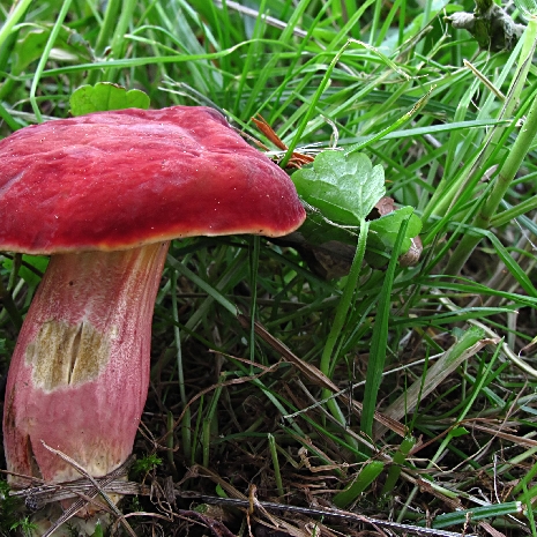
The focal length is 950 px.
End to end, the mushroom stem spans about 48 millimetres.
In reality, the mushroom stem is 28 millimetres wide.
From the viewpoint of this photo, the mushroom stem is 191 millimetres away.
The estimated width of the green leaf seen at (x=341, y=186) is 20 millimetres.
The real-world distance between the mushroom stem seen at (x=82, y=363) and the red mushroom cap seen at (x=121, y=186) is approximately 41 millimetres.
